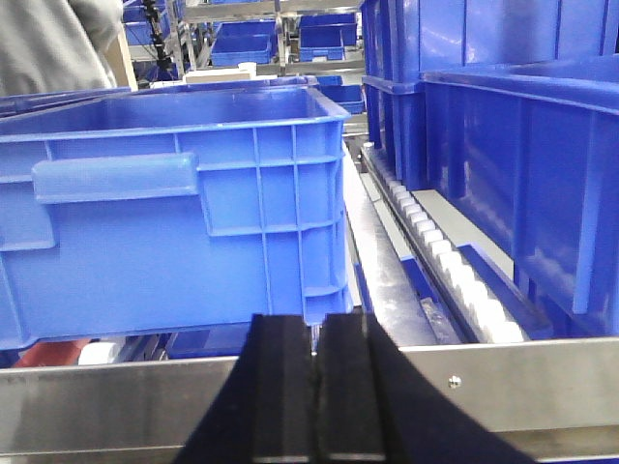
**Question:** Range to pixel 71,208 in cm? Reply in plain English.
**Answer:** It's 33.0 centimeters away.

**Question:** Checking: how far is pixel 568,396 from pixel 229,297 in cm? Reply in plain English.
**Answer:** Estimated: 23.7 centimeters.

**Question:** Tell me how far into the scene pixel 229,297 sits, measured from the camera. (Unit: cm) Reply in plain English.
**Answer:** I'd say 36.4 centimeters.

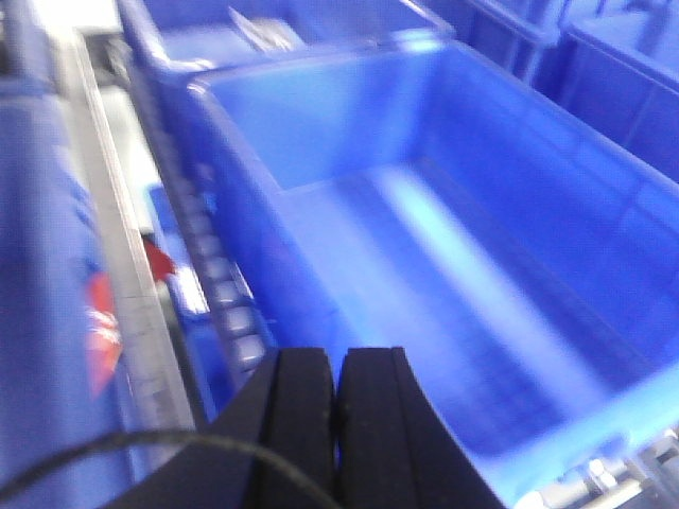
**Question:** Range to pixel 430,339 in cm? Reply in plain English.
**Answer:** It's 50.2 centimeters away.

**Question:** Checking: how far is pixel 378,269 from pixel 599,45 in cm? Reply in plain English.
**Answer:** Estimated: 38.5 centimeters.

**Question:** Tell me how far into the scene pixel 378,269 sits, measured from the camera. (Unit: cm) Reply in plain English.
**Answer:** I'd say 55.9 centimeters.

